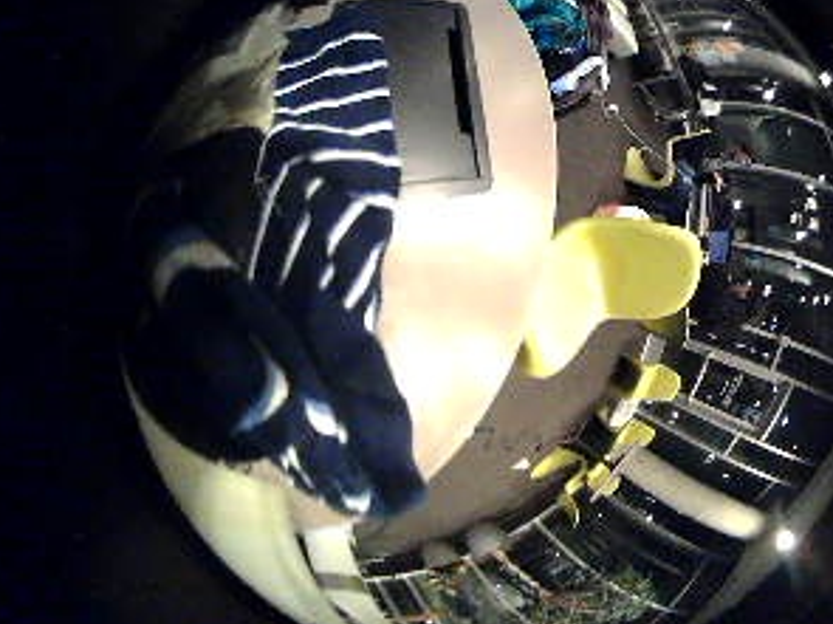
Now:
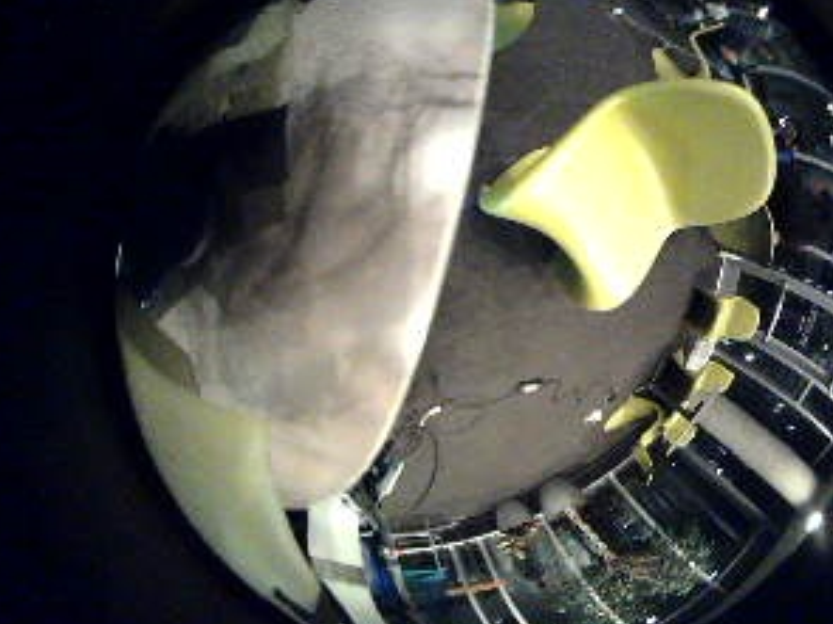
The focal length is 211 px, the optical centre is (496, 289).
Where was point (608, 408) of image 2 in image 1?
[535, 457]
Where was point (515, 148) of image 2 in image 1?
hidden
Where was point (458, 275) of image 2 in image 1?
hidden
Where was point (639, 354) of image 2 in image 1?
[567, 410]
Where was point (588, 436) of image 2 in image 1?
[516, 483]
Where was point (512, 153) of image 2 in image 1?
hidden
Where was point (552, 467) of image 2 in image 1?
[480, 510]
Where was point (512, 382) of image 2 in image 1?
hidden
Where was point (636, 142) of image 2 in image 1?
[589, 256]
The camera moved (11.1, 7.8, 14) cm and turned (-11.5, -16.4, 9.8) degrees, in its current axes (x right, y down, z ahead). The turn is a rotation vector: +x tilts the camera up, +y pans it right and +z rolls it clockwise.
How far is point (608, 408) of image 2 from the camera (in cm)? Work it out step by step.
Match in image 1: (535, 457)
Lens distortion: too large to triangulate
Depth ≈ 178.4 cm
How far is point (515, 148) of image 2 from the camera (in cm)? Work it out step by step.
Match in image 1: hidden, so can't triangulate
Depth ≈ 77.5 cm
